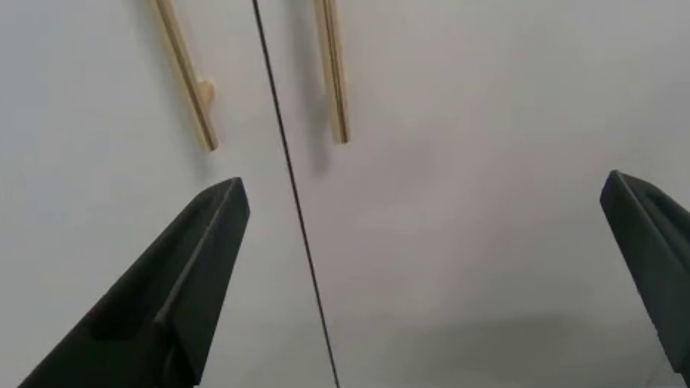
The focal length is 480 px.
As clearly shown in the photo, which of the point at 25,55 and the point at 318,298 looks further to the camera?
the point at 318,298

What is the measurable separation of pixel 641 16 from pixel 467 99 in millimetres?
109

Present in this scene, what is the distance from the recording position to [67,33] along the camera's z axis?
25.6 centimetres

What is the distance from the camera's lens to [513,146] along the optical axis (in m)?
0.324

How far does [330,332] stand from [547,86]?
30.8cm

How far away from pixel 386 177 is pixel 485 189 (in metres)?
0.077

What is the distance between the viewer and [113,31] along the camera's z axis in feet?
0.843

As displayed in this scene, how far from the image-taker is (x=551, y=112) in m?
0.306

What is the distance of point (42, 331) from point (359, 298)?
27.4 centimetres

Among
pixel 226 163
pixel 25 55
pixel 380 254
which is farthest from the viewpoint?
pixel 380 254

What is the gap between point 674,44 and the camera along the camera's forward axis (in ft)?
0.903

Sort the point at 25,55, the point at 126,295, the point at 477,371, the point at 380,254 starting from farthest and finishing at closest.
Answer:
1. the point at 477,371
2. the point at 380,254
3. the point at 25,55
4. the point at 126,295

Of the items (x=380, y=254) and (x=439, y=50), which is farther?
(x=380, y=254)

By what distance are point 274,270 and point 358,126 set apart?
15.6 cm

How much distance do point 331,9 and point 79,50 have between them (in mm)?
132

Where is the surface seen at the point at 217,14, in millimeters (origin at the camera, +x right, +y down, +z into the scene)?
(-63, -91, 253)

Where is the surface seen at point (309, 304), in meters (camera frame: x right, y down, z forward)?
(-0.031, 0.100, 0.437)

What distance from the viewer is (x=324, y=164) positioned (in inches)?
12.86

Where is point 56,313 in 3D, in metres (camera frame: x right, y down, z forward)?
(-0.236, 0.099, 0.415)

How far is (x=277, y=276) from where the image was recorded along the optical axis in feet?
1.332

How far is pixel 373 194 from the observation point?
0.347 meters

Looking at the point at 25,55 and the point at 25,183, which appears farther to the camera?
the point at 25,183

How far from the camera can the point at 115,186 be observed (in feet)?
1.074
